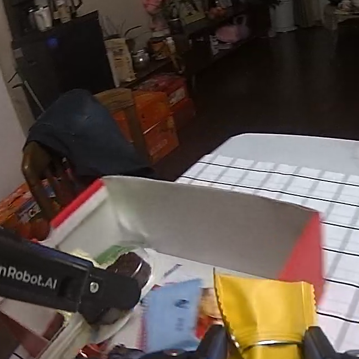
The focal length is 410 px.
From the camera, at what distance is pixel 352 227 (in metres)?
0.47

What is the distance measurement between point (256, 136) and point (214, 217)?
0.34 meters

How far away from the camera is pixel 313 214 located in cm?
34.6

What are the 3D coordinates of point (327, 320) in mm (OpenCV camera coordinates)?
(143, 138, 364)

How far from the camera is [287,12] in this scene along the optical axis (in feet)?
14.50

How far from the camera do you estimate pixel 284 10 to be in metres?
4.40

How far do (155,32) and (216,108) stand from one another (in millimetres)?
957

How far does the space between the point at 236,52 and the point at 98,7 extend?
1.74m

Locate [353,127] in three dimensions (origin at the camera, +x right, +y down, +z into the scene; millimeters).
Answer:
(978, -318, 2185)

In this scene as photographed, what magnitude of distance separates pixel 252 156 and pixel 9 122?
1.68 metres

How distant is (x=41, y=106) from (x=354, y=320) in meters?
2.22

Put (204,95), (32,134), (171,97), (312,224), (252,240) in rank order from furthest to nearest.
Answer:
(204,95), (171,97), (32,134), (252,240), (312,224)

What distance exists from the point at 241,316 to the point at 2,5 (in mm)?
2566

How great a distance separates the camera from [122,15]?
298.7cm

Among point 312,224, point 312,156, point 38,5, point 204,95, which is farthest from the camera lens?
point 204,95

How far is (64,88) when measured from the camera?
2231mm

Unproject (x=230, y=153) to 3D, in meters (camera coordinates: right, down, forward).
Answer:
(0.086, -0.044, 0.698)

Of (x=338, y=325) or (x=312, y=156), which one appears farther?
(x=312, y=156)

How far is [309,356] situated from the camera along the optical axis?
10.3cm

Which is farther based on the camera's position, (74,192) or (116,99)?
(116,99)

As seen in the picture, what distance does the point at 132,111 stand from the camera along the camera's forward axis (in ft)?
3.93

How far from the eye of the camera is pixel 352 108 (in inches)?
94.78

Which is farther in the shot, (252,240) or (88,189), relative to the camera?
(88,189)
